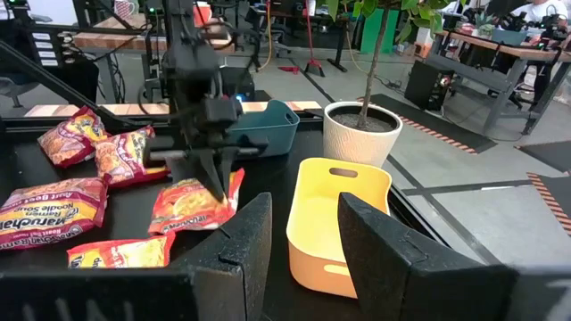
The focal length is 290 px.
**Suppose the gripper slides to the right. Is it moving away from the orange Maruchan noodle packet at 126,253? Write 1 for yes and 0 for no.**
1

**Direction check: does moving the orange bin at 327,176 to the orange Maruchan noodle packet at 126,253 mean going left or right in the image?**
left

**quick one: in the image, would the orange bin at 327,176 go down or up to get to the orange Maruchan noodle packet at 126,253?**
down

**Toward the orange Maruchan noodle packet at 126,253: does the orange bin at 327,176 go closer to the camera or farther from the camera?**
closer

